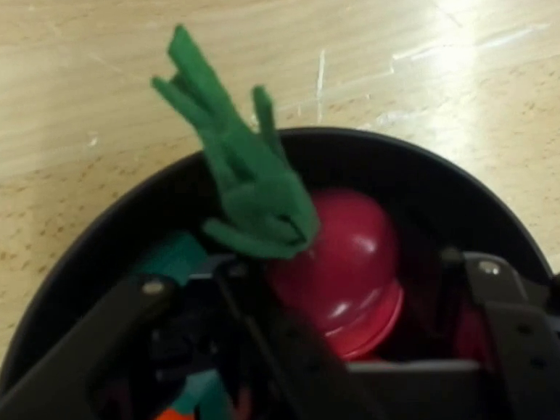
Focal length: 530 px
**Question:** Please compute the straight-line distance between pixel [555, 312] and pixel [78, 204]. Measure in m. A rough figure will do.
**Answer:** roughly 0.15 metres

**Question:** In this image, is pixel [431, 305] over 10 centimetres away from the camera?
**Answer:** yes

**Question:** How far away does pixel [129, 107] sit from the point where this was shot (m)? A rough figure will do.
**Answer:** roughly 0.19 metres

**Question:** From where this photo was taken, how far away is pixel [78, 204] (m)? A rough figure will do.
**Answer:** roughly 0.19 metres

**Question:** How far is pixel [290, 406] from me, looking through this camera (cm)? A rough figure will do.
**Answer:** roughly 8 centimetres

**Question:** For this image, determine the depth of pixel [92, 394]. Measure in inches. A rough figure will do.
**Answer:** roughly 3 inches

